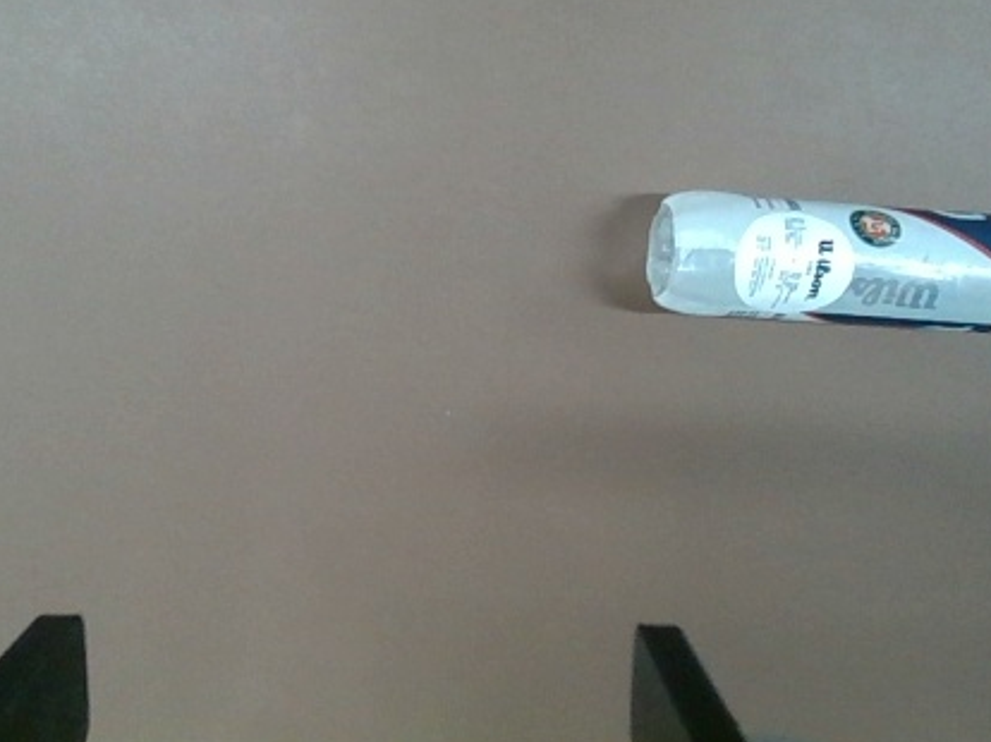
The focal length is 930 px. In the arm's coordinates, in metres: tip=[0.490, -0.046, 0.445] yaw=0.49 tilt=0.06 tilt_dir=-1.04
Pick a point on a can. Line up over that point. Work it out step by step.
Can: pixel (760, 257)
Spot straight below the gripper: (402, 321)
Gap right in the picture ≈ 0.207 m
Gap up in the picture ≈ 0.044 m
Picture right, in the arm's axes = (cos(yaw), sin(yaw)) = (cos(0.49), sin(0.49)) = (0.882, 0.471)
Picture up, in the arm's axes = (-sin(yaw), cos(yaw)) = (-0.471, 0.882)
Move = gap right × picture right + gap up × picture up = 0.207 × (0.882, 0.471) + 0.044 × (-0.471, 0.882) = (0.162, 0.136) m
Target = tip + move = (0.490, -0.046) + (0.162, 0.136) = (0.652, 0.090) m
Length of the move = √(0.162² + 0.136²) = 0.212 m
Lined up already (within 0.02 m)? 0.212 ≥ 0.02, so no
